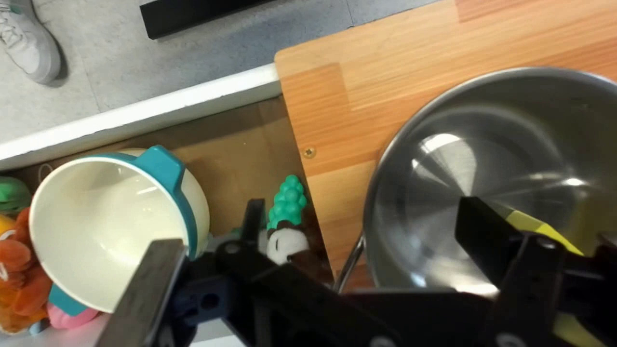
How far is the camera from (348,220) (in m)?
0.227

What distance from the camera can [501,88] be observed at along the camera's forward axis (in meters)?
0.161

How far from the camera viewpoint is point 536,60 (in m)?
0.210

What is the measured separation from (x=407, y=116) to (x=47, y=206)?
0.284 meters

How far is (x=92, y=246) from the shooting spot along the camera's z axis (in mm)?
306

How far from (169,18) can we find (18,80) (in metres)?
0.425

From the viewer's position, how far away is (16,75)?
863mm

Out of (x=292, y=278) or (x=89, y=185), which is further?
(x=89, y=185)

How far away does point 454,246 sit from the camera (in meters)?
0.211

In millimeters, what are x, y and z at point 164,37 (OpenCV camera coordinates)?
(-332, -316, 813)

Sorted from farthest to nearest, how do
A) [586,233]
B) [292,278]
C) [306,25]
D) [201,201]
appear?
[306,25]
[201,201]
[586,233]
[292,278]

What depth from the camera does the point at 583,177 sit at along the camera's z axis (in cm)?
18.7

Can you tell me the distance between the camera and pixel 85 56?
2.755 feet

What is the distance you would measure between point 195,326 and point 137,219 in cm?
25.5

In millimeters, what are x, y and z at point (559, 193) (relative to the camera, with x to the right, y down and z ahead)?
(138, 10, 195)

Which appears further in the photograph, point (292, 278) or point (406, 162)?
point (406, 162)

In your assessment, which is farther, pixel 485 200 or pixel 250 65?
pixel 250 65

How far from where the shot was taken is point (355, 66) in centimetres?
21.9

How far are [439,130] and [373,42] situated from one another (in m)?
0.068

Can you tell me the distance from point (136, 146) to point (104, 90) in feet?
2.175

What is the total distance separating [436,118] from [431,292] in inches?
4.48

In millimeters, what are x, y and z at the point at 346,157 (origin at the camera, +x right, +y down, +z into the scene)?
(24, -11, 225)

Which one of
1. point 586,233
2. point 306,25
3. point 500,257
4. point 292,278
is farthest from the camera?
point 306,25
